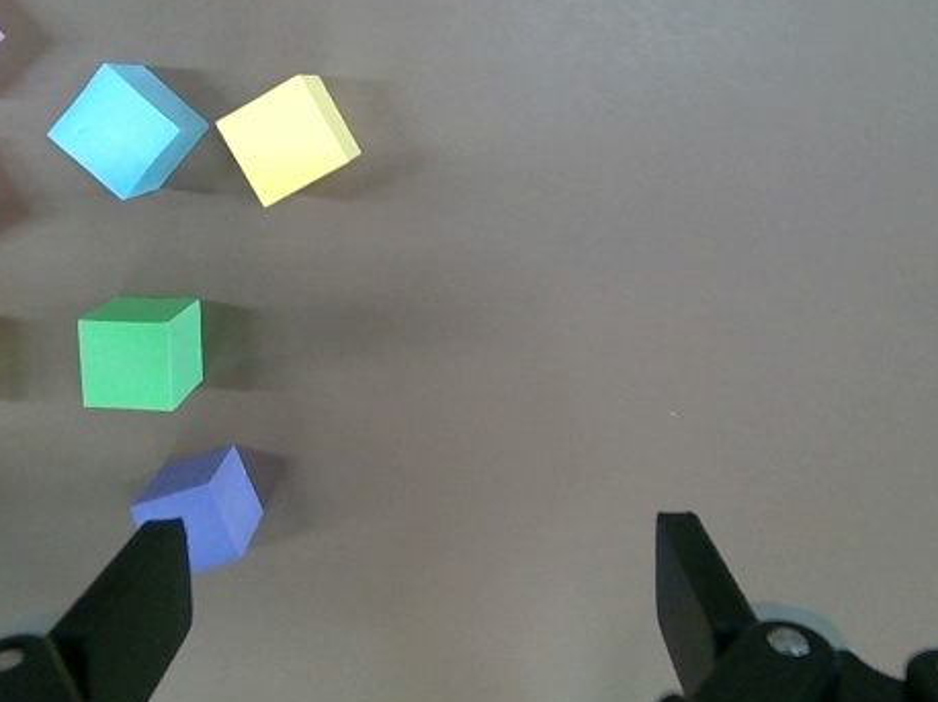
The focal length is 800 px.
> Reading the scene right to left like a line of text, which comes first, the small matte yellow foam cube near x=287, y=136 or the green cube near x=140, y=344?
the small matte yellow foam cube
> If a card slides sideways across the lens and the green cube near x=140, y=344 is still visible after the small matte yellow foam cube near x=287, y=136 is hidden, which side did the card come from, left or right?
right
